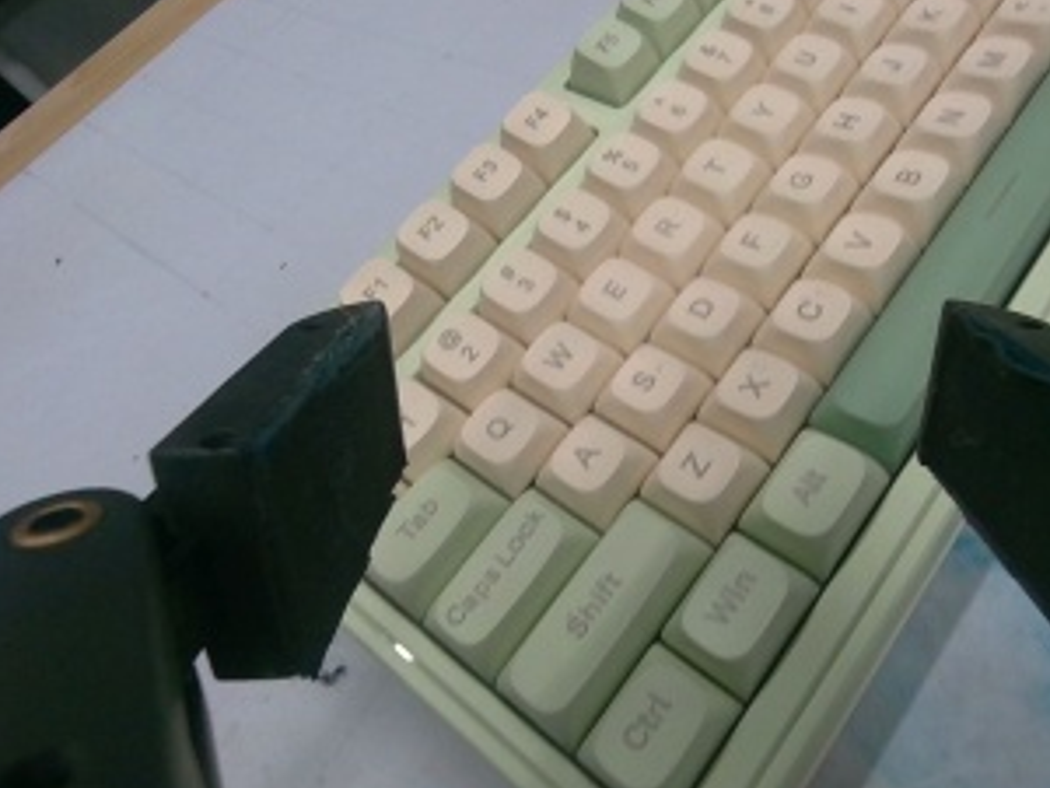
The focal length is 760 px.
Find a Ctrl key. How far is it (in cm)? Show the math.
Position in the image: (666, 723)
Edge pixels: (614, 705), (701, 763)
Size in the image = sqrt((701 - 614)^2 + (763 - 705)^2) = 105 px
True size: about 1.6 cm
Depth = focal length * true size / size in the image = 760 * 1.6 / 105 = 11.6 cm
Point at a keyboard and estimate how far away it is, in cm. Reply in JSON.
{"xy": [806, 159], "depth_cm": 16.4}
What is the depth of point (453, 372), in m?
0.155
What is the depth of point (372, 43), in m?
0.294
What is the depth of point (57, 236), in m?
0.286
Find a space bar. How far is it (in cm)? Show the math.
Position in the image: (985, 243)
Edge pixels: (964, 199), (1037, 246)
Size in the image = sqrt((1037 - 964)^2 + (246 - 199)^2) = 87 px
True size: about 1.7 cm
Depth = focal length * true size / size in the image = 760 * 1.7 / 87 = 14.9 cm
